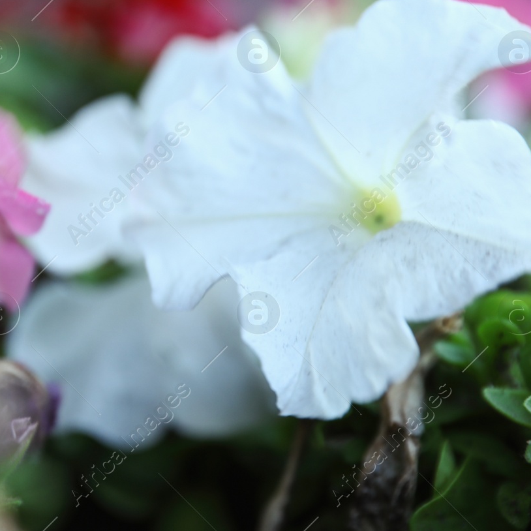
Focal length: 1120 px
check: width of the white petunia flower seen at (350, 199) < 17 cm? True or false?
true

